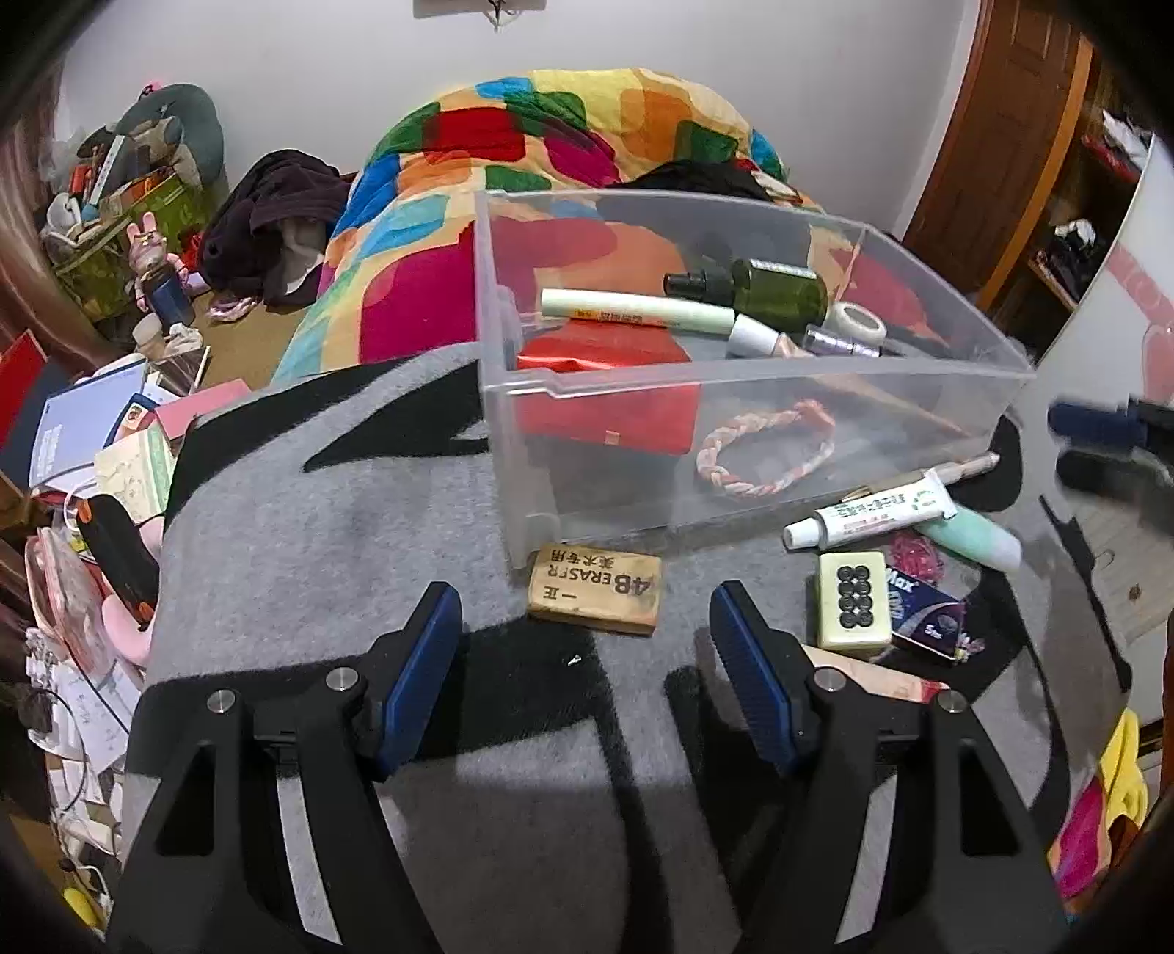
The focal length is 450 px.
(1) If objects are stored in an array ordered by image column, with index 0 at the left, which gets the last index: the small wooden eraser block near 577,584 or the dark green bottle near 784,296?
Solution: the dark green bottle
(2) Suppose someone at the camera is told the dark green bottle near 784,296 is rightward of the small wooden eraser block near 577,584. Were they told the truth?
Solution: yes
